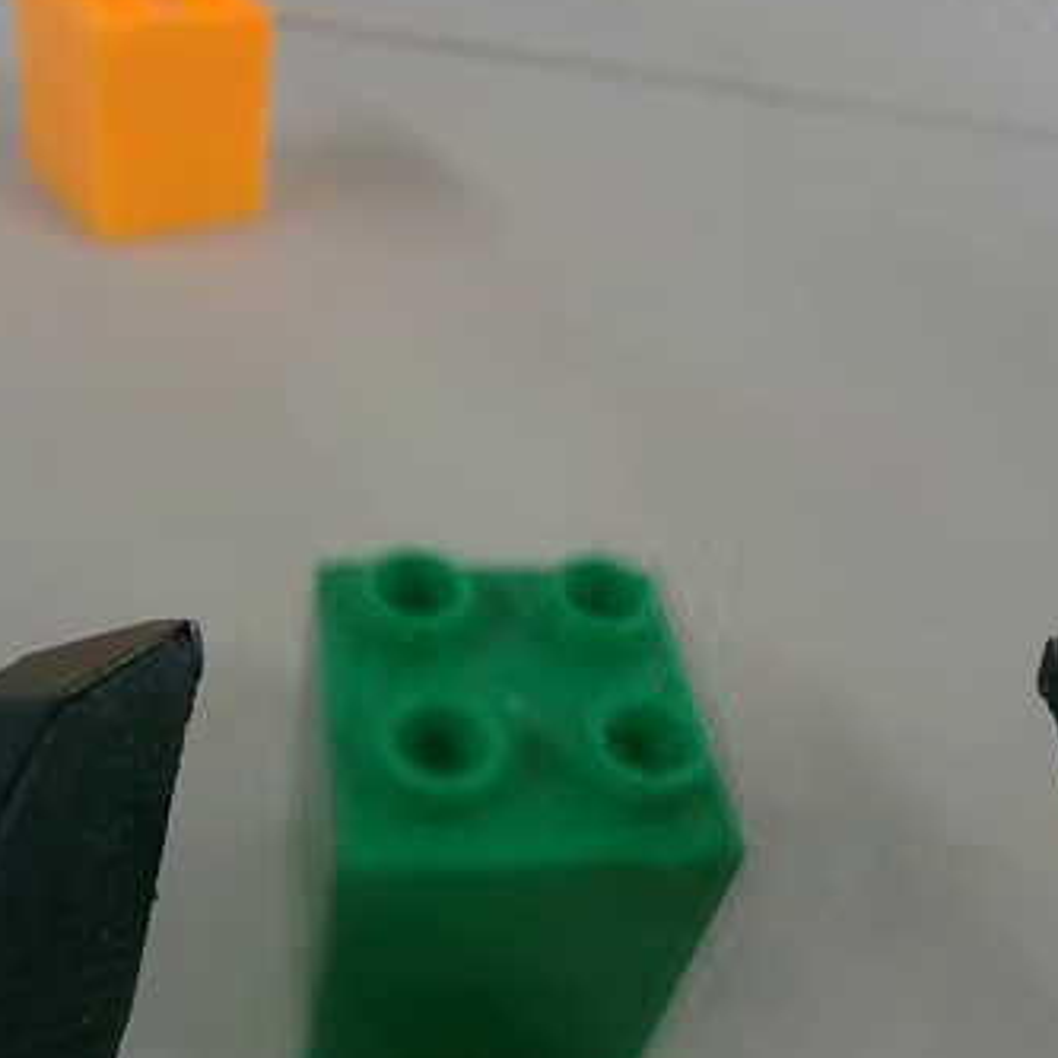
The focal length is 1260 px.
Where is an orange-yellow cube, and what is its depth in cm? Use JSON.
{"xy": [147, 36], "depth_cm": 19.9}
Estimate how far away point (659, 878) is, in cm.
9.8
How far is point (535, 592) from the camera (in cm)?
11.5
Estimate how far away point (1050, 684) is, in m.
0.103
